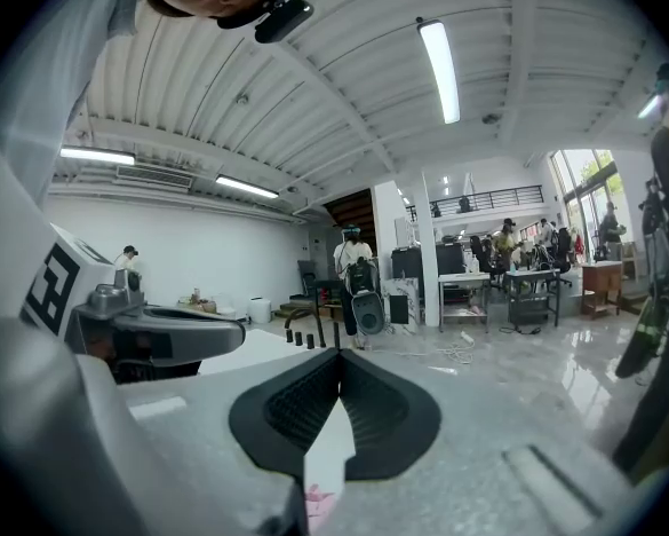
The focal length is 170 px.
Q: Depth estimate for pixel column 268, row 126, please.
A: ~5.7 feet
Q: What's the depth of pixel column 438, row 136 in this frame?
A: ~6.4 feet
Q: 3 feet: is pixel column 318, row 124 farther than that from the camera? Reply YES or NO.
A: YES
Q: Report the point-to-point distance between pixel column 268, row 126 and pixel column 439, row 156.
A: ~8.6 feet
